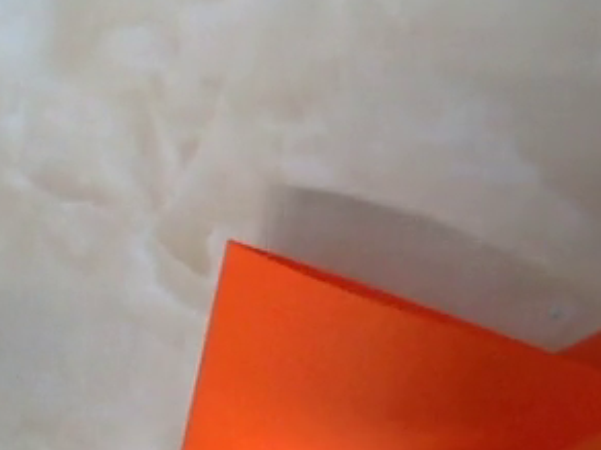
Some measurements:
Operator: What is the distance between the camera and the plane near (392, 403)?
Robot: 11.5 cm
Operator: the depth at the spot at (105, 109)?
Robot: 16.3 cm
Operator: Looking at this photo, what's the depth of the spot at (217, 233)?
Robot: 14.8 cm
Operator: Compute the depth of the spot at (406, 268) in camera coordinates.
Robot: 12.7 cm
